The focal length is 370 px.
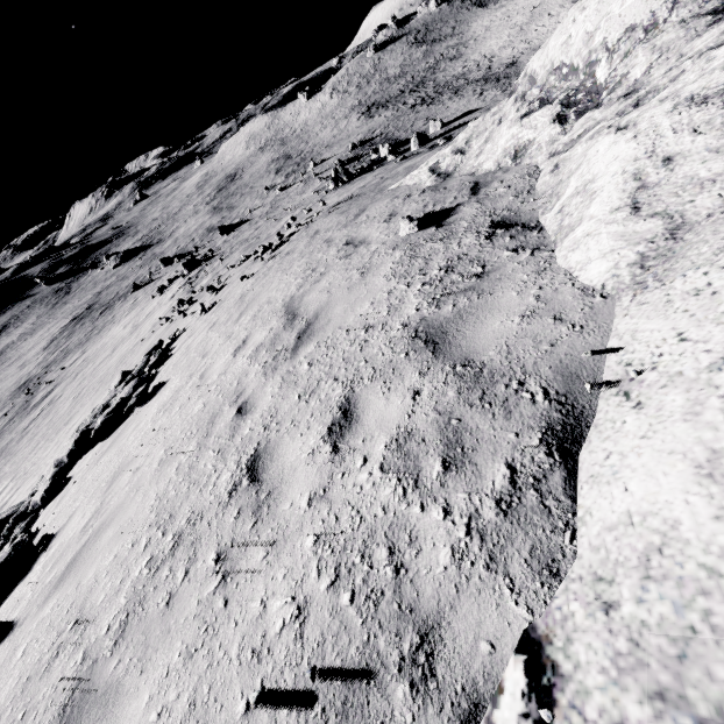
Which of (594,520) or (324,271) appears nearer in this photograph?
(594,520)

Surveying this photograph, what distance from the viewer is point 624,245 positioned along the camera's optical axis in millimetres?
2949

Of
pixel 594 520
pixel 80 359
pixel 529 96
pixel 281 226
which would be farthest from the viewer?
pixel 80 359

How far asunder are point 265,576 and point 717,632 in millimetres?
2407

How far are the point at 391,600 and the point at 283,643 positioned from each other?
0.75 meters

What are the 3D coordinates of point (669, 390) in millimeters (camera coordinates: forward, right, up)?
(1913, 1575, -145)

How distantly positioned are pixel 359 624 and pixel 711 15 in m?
7.54

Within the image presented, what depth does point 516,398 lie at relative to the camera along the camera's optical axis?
8.32 feet

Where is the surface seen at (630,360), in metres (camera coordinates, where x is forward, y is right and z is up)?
(2.23, 1.60, 0.01)

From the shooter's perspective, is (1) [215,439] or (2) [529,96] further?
(2) [529,96]

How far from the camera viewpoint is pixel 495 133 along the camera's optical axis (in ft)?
24.9

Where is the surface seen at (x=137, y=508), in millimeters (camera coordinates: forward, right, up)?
(4571, -2746, -1786)

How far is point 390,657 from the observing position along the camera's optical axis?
72.0 inches

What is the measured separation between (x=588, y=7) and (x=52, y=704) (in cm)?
1101

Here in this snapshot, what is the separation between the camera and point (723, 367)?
179cm

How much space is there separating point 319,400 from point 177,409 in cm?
397

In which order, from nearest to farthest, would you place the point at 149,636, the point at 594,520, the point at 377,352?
the point at 594,520
the point at 149,636
the point at 377,352

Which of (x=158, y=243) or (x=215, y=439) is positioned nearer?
(x=215, y=439)

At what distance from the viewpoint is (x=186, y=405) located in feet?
21.0

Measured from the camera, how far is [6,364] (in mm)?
52269

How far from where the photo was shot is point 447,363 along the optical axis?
3179 mm

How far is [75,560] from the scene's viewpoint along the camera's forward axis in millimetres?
4692

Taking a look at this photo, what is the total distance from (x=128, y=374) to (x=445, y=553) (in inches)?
570
